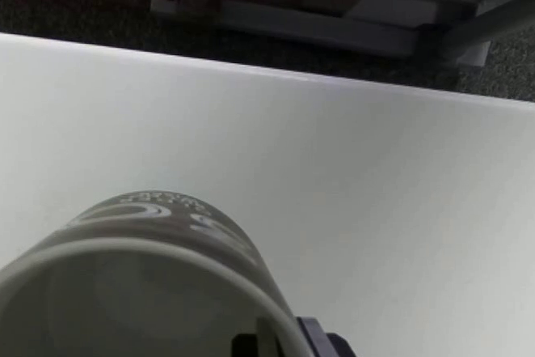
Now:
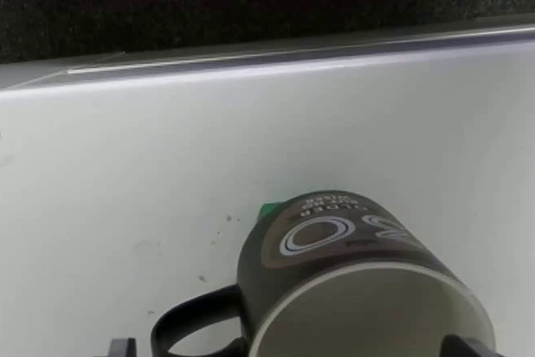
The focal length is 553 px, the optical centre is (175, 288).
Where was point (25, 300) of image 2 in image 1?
out of view
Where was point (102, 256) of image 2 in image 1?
out of view
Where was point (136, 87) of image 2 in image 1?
out of view
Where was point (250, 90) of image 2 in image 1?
[117, 76]
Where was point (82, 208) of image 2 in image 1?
out of view
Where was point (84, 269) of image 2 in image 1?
out of view
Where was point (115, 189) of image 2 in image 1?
out of view
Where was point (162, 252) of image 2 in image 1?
out of view
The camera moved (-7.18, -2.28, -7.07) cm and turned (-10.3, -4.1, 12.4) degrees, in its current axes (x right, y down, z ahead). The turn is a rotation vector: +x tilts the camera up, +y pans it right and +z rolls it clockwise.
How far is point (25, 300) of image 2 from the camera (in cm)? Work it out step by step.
Match in image 1: out of view, so can't triangulate
Estimated depth ≈ 35.1 cm
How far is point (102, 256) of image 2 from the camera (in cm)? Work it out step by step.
Match in image 1: out of view, so can't triangulate
Estimated depth ≈ 33.6 cm
